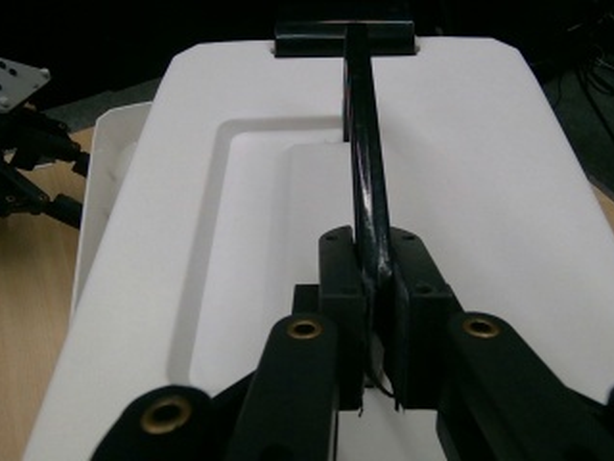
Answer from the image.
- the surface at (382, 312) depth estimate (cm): 8.4
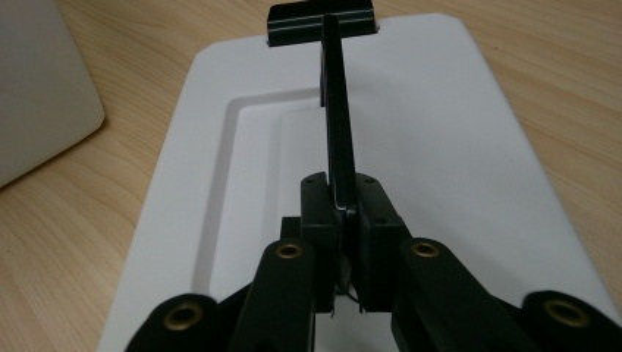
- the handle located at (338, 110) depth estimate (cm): 10.1
